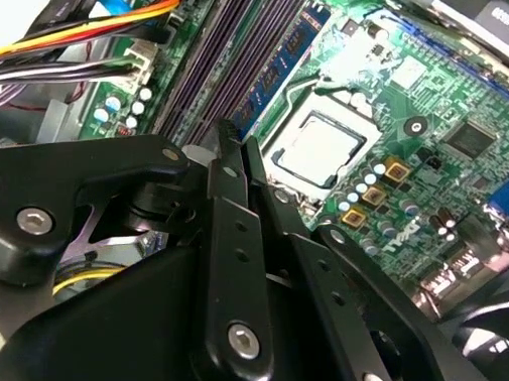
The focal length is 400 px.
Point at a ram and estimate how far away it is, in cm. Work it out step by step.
Pixel: (282, 70)
Opposite edges: (240, 129), (321, 6)
Span in pixels = √((321 − 240)² + (129 − 6)²) = 147 px
True span ≈ 5.7 cm
Distance = focal length × true span ÷ span in pixels = 400 × 5.7 ÷ 147 = 15.5 cm
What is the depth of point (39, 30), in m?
0.146
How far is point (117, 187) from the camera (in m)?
0.103
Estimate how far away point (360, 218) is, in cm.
23.6
